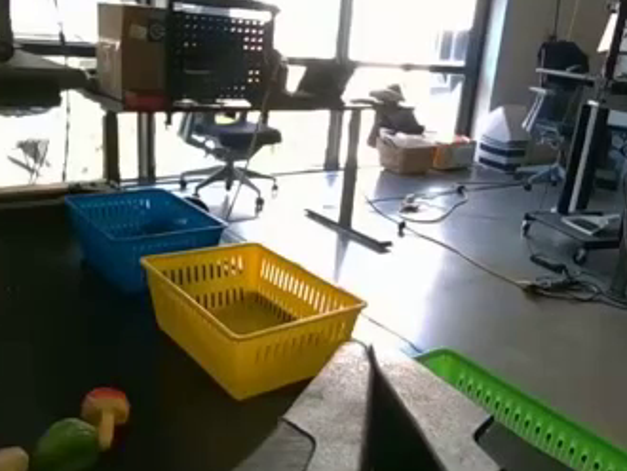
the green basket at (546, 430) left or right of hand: Right.
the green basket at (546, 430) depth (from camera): 13.3 inches.
